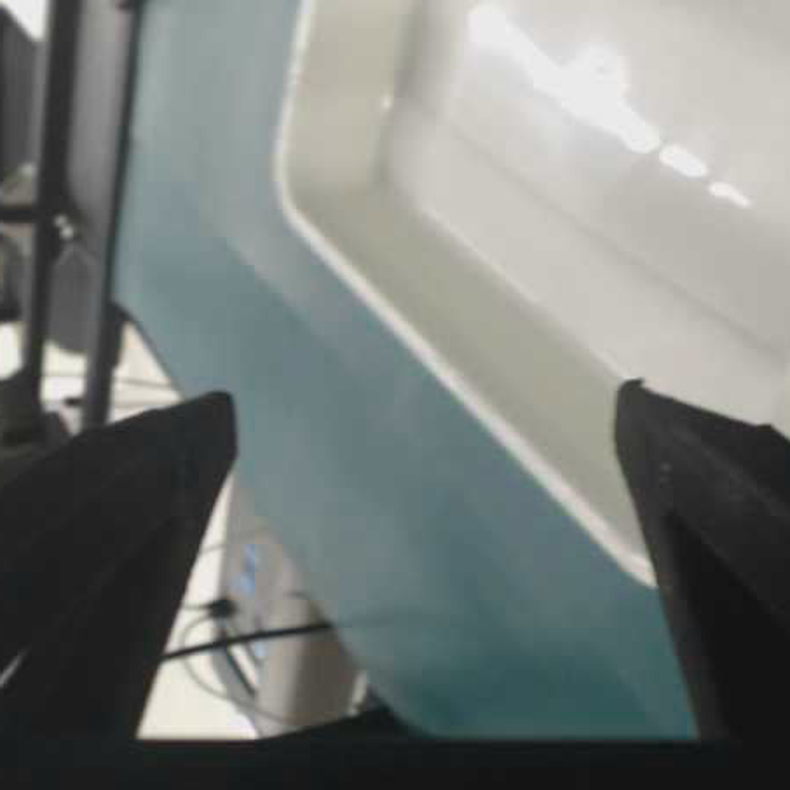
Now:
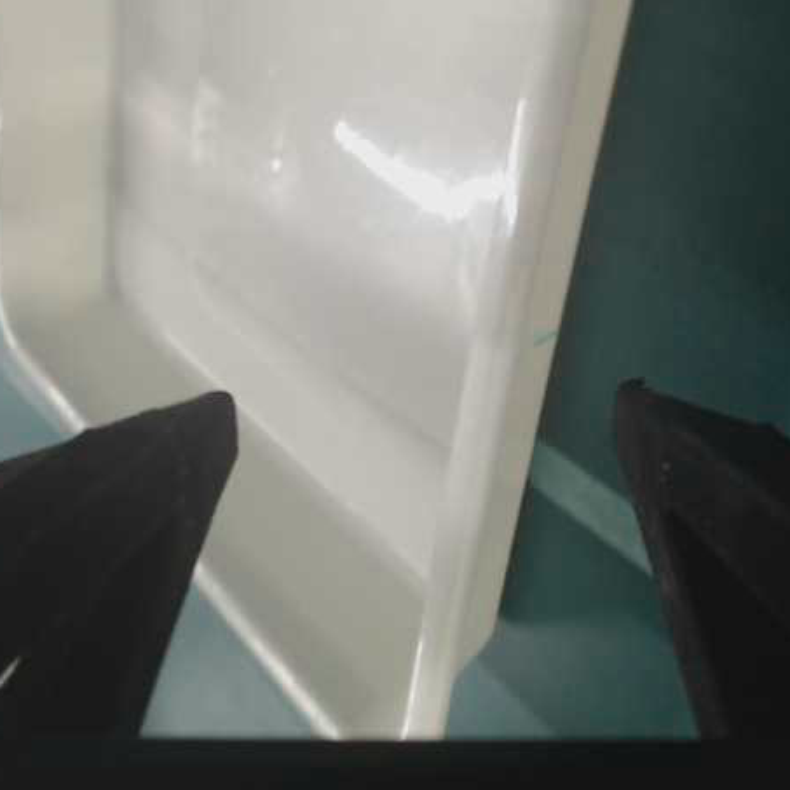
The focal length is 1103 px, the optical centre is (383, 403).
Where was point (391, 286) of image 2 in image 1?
[716, 196]
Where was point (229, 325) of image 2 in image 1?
[518, 217]
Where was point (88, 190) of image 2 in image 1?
[377, 82]
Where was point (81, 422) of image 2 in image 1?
[366, 289]
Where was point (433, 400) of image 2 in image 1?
[743, 298]
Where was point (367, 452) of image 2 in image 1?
[658, 340]
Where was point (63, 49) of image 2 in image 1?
out of view
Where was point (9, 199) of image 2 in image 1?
[310, 82]
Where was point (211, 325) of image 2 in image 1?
[497, 216]
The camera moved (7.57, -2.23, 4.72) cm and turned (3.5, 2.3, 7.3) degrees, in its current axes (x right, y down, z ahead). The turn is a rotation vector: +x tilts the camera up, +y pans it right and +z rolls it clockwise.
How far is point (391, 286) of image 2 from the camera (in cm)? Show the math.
In image 1: (716, 196)
Lens distortion: small
With the camera's turn undone = (716, 196) rotated by (-3.5, -2.3, -7.3) degrees = (641, 230)
Shift in x = 641 - 391 = 250 px
Pixels from centre = 641 - 383 = 258 px
Depth = (focal length * move right - pixels from centre * move ahead) / shift = (1103 * 7.57 - 258 * 4.72) / 250 = (8349.71 - 1217.76) / 250 = 7131.95 / 250 = 28.5 cm
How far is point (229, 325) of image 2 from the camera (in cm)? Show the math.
In image 1: (518, 217)
Lens distortion: small
With the camera's turn undone = (518, 217) rotated by (-3.5, -2.3, -7.3) degrees = (452, 273)
Shift in x = 452 - 229 = 223 px
Pixels from centre = 452 - 383 = 69 px
Depth = (focal length * move right - pixels from centre * move ahead) / shift = (1103 * 7.57 - 69 * 4.72) / 223 = (8349.71 - 325.68) / 223 = 8024.03 / 223 = 36.0 cm
